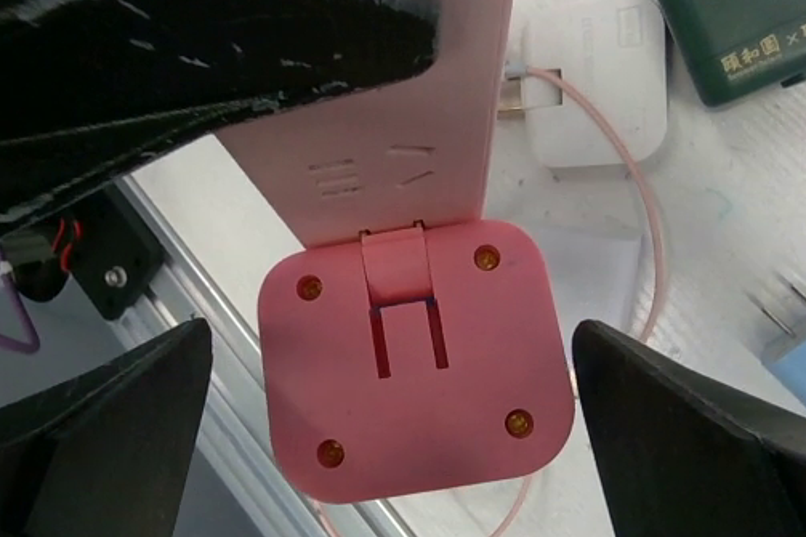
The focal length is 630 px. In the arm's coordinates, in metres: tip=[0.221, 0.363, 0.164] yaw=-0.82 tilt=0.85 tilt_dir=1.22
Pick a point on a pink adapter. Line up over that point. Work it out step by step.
Pink adapter: pixel (419, 375)
Spot straight below the gripper: (391, 334)
Offset right in the picture ≈ 0.014 m
Offset up in the picture ≈ -0.004 m
Picture right, in the arm's axes = (cos(yaw), sin(yaw)) = (cos(-0.82), sin(-0.82)) = (0.682, -0.731)
Picture up, in the arm's axes = (-sin(yaw), cos(yaw)) = (0.731, 0.682)
Move = offset right · picture right + offset up · picture up = 0.014 · (0.682, -0.731) + (-0.004) · (0.731, 0.682) = (0.007, -0.013) m
Goal = tip + move = (0.221, 0.363) + (0.007, -0.013) = (0.228, 0.350) m
Distance to move = √(0.007² + (-0.013)²) = 0.015 m
Lined up to begin with (within 0.02 m)? 0.015 < 0.02, so yes
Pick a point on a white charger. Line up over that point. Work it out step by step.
White charger: pixel (603, 44)
Spot straight below the gripper: (391, 334)
Offset right in the picture ≈ 0.024 m
Offset up in the picture ≈ 0.087 m
Picture right, in the arm's axes = (cos(yaw), sin(yaw)) = (cos(-0.82), sin(-0.82)) = (0.682, -0.731)
Picture up, in the arm's axes = (-sin(yaw), cos(yaw)) = (0.731, 0.682)
Move = offset right · picture right + offset up · picture up = 0.024 · (0.682, -0.731) + 0.087 · (0.731, 0.682) = (0.080, 0.042) m
Goal = tip + move = (0.221, 0.363) + (0.080, 0.042) = (0.301, 0.405) m
Distance to move = √(0.080² + 0.042²) = 0.090 m
Lined up to begin with (within 0.02 m)? 0.090 ≥ 0.02, so no
